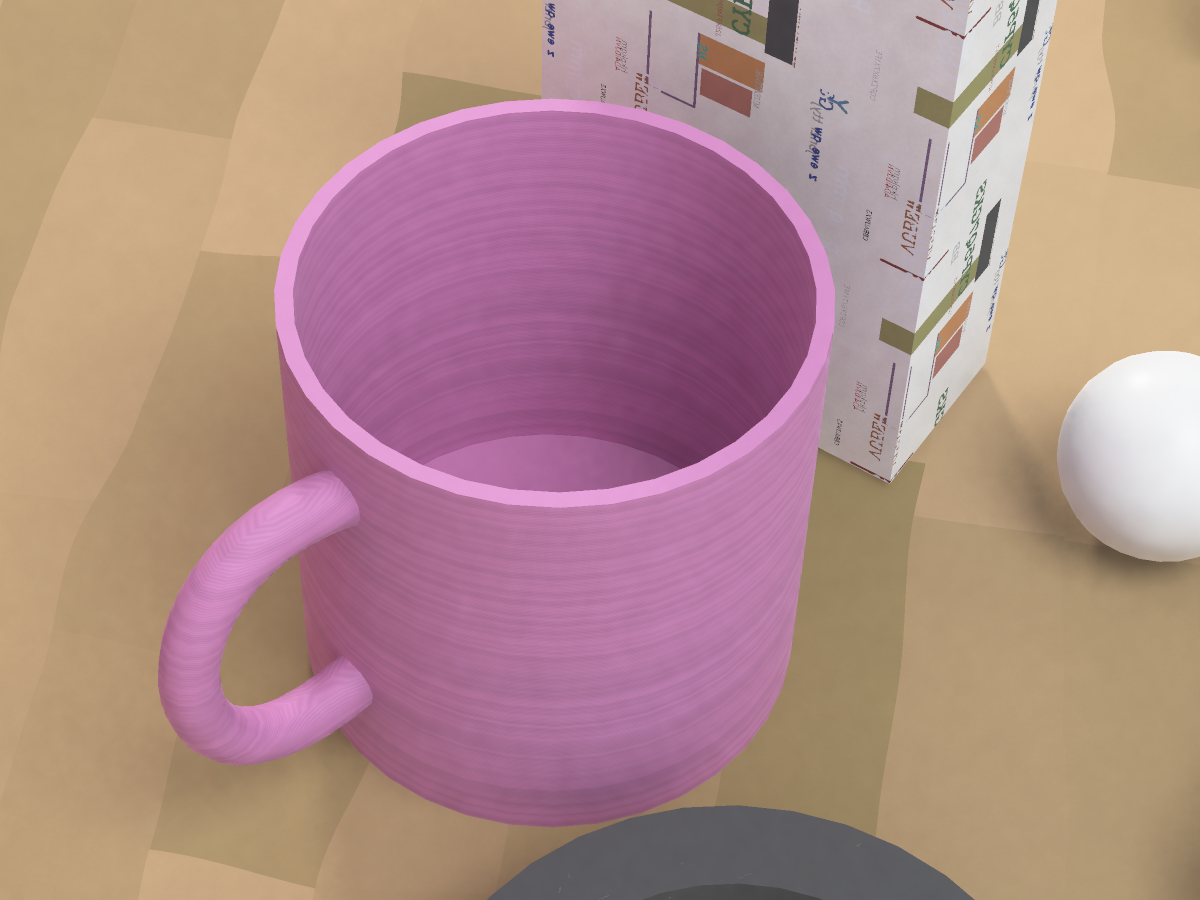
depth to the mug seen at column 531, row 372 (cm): 51.8
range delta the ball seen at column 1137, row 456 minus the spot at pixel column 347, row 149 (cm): -9.5
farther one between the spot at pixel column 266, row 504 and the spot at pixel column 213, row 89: spot at pixel column 213, row 89
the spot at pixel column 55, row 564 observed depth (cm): 51.4
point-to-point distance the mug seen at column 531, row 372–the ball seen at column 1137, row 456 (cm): 11.5
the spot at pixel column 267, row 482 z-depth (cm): 52.8
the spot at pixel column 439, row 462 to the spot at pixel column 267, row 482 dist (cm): 3.4
